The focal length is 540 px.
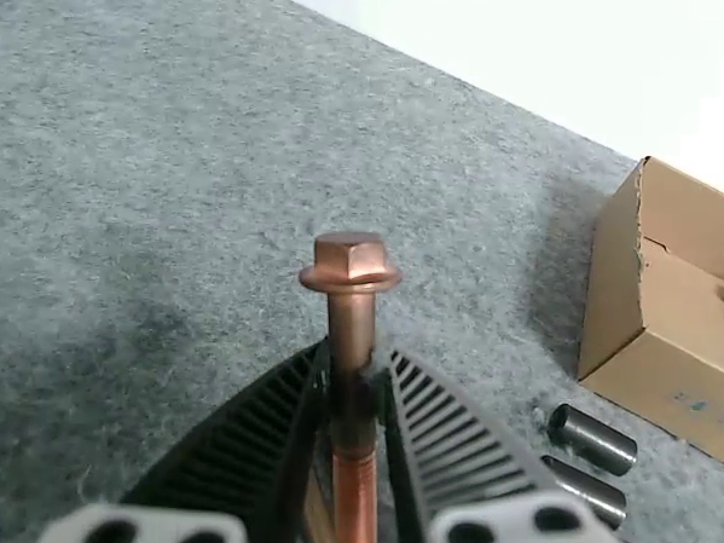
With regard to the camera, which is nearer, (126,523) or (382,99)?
(126,523)

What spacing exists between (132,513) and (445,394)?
0.059 metres

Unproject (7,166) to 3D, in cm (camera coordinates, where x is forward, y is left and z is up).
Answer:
(25.2, 16.1, 4.8)

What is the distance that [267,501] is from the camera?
0.280 feet

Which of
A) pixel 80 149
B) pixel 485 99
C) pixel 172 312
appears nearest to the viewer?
pixel 172 312

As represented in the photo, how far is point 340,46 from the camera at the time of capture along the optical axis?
415mm

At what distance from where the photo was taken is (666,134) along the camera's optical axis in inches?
16.79

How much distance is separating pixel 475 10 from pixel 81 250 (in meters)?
0.324

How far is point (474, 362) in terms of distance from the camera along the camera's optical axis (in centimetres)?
25.8

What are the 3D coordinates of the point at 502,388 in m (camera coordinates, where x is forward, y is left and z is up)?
(0.253, -0.065, -0.054)

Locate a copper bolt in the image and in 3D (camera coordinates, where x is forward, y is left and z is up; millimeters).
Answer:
(351, 271), at (113, 2, 0)

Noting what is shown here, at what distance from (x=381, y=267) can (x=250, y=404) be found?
0.038 m

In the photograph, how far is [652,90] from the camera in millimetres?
408

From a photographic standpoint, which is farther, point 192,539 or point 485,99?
point 485,99

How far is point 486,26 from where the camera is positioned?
0.410 m

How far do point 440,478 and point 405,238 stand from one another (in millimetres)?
217

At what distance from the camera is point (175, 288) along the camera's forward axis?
23.7cm

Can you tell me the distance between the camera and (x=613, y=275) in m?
0.286
